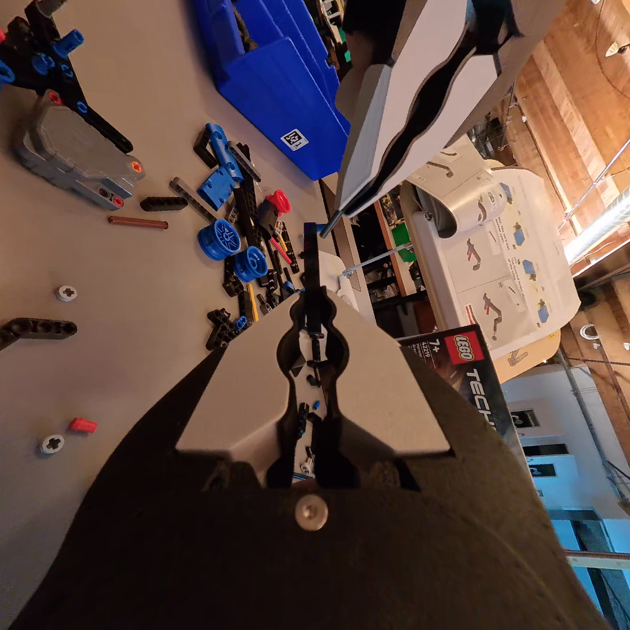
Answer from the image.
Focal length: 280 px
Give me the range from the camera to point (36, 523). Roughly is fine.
0.11 m
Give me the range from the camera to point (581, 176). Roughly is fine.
4.58 m
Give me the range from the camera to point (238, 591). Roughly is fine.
0.04 m
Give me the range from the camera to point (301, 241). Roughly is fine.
0.43 m
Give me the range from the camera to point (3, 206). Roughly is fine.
0.13 m
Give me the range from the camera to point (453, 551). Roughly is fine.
0.04 m
